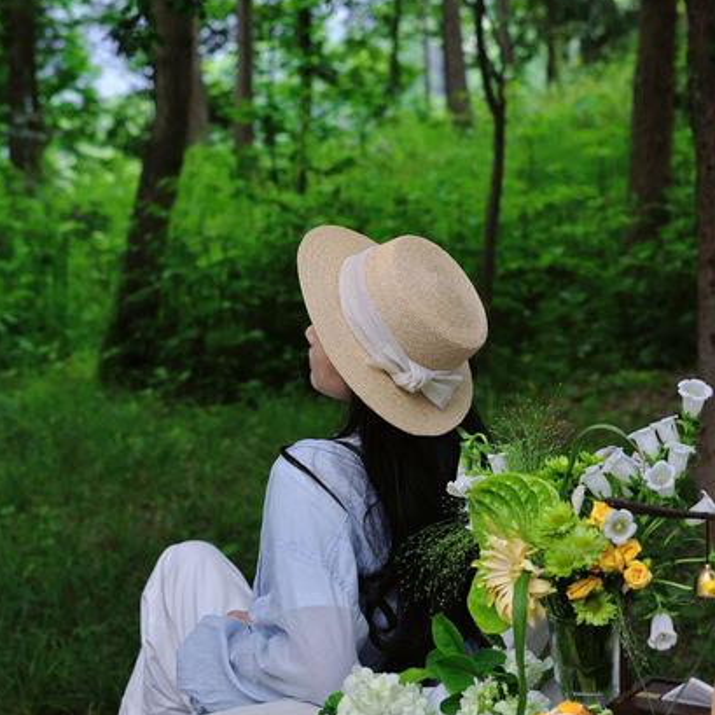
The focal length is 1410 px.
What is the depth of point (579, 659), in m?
2.152
